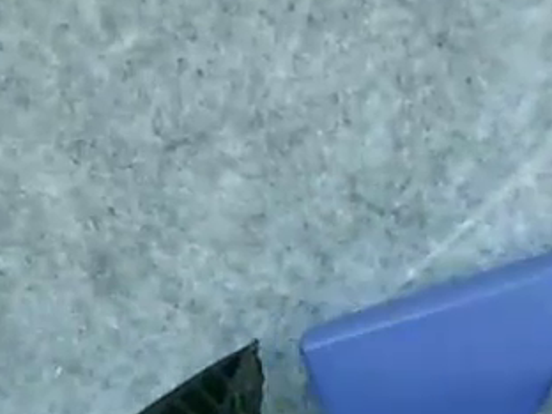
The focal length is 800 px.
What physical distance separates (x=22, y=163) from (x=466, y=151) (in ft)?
0.177

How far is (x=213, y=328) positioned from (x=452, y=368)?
0.100ft

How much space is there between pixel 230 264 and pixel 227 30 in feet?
0.091

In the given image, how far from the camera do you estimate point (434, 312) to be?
3.47 inches

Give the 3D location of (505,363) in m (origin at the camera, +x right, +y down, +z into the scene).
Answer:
(0.026, 0.018, 0.089)

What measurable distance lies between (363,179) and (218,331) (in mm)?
27

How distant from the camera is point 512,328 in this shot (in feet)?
0.288

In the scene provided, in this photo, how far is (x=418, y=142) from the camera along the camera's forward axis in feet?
0.302

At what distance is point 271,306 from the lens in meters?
0.099

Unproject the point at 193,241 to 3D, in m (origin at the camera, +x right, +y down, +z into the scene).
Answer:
(-0.010, 0.004, 0.099)

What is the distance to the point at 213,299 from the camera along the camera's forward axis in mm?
100

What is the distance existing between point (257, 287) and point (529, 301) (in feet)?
0.107

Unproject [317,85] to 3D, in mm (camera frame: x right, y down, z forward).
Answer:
(5, -14, 92)

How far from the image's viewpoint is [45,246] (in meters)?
0.102

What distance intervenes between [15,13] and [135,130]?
0.019 meters

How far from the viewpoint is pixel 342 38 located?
9.1 centimetres

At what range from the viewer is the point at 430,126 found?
9.1 centimetres

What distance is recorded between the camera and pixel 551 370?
0.089m
